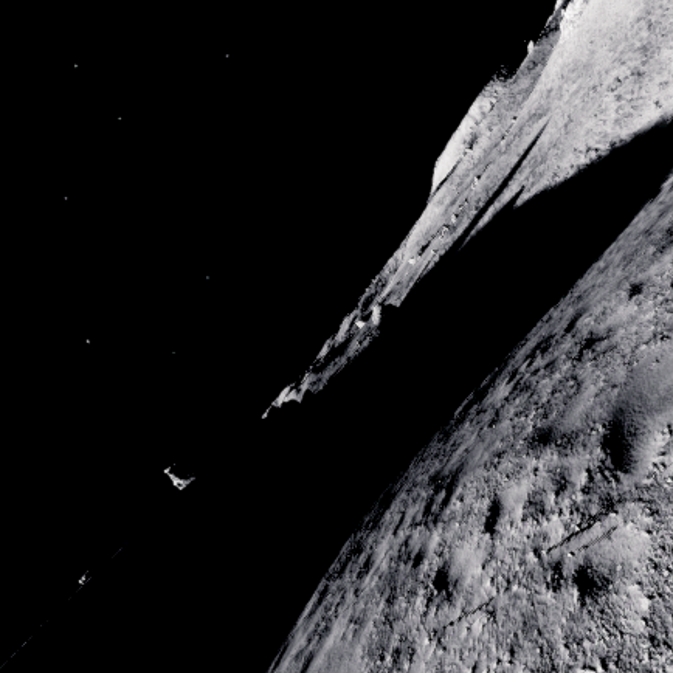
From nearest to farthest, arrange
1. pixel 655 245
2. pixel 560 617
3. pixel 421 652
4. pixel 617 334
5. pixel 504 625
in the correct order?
pixel 560 617 < pixel 504 625 < pixel 421 652 < pixel 617 334 < pixel 655 245

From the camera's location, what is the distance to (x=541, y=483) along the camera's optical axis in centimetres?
484

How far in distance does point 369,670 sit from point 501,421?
14.7 feet

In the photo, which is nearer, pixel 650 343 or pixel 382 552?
pixel 650 343

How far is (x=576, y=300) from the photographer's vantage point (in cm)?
1216

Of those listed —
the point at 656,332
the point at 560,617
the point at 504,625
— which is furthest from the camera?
the point at 656,332

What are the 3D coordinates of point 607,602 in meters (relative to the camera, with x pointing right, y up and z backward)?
(1.74, -1.70, -2.85)

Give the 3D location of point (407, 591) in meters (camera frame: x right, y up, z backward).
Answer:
(0.99, -3.50, -6.37)

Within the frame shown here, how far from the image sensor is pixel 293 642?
9.95m

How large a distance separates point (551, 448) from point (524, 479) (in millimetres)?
461

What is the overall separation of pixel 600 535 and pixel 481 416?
7.06 meters

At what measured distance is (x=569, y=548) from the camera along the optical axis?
361cm

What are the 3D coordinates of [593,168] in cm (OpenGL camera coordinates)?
(1898, 1215, -3624)

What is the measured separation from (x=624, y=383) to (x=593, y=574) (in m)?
2.40

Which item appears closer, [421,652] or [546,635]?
[546,635]

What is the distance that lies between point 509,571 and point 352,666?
3.25 meters

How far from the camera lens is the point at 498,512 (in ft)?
17.6

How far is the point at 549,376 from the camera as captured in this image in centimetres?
782

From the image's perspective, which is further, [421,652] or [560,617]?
[421,652]

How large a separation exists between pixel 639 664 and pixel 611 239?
1870 centimetres

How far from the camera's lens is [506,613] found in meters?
3.82

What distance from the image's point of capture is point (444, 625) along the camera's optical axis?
4709mm

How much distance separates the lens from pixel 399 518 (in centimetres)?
956
